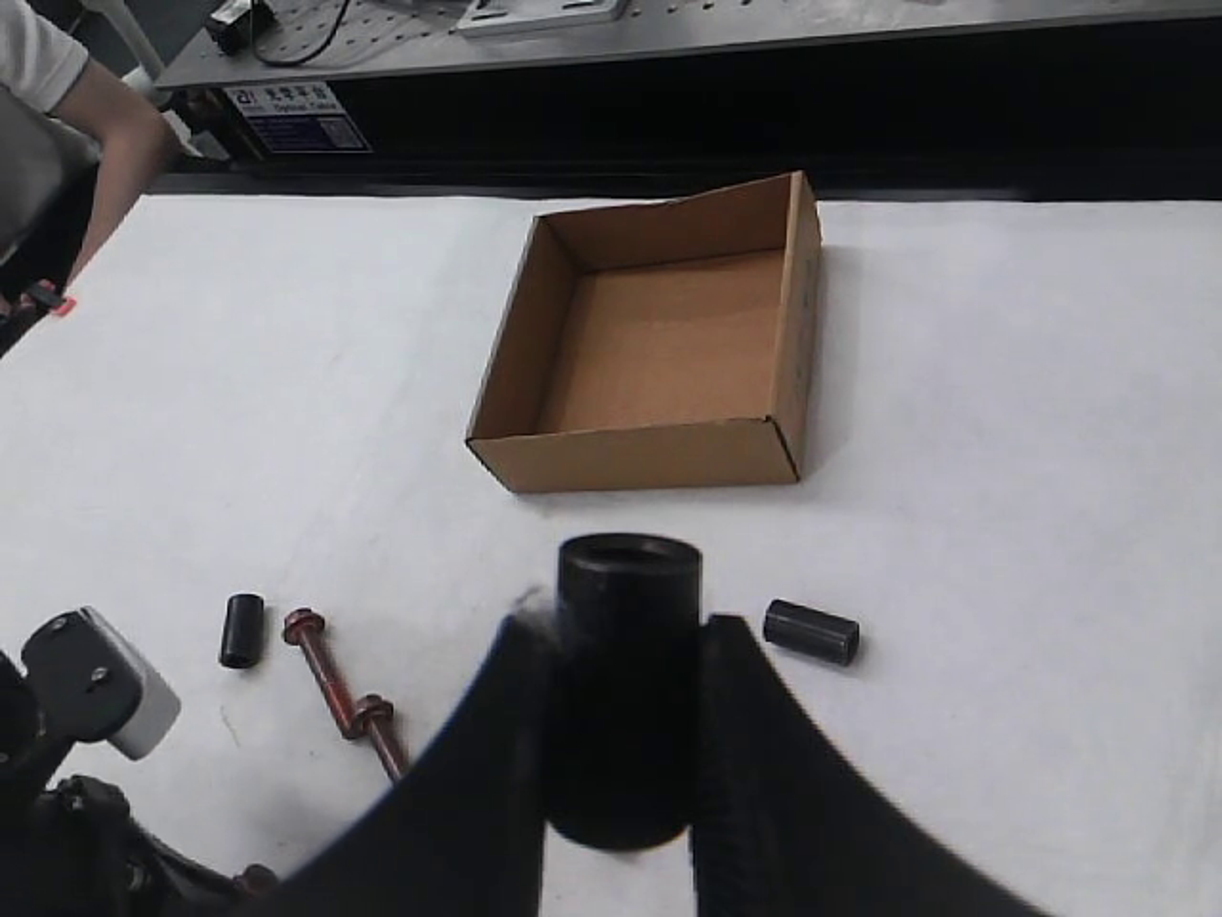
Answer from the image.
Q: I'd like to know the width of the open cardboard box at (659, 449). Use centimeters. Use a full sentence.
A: Width-wise, the open cardboard box at (659, 449) comes in at 15.7 cm.
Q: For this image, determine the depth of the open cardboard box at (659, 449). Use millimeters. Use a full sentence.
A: The open cardboard box at (659, 449) is at a depth of 403 mm.
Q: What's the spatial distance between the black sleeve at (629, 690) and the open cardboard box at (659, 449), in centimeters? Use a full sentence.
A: From the black sleeve at (629, 690) to the open cardboard box at (659, 449) it is 29.9 cm.
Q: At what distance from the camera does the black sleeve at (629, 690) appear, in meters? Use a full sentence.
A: The black sleeve at (629, 690) is at a depth of 0.105 m.
